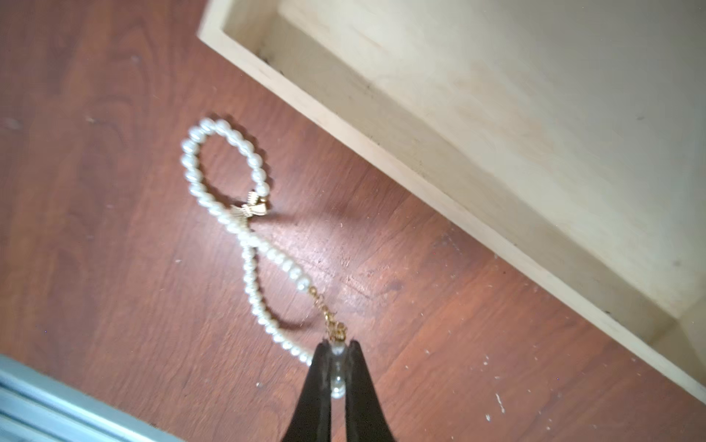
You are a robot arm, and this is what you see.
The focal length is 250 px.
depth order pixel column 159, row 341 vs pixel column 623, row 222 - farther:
pixel column 159, row 341
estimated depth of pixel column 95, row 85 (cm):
12.8
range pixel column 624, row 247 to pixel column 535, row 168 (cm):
7.7
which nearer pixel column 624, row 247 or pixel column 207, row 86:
pixel column 207, row 86
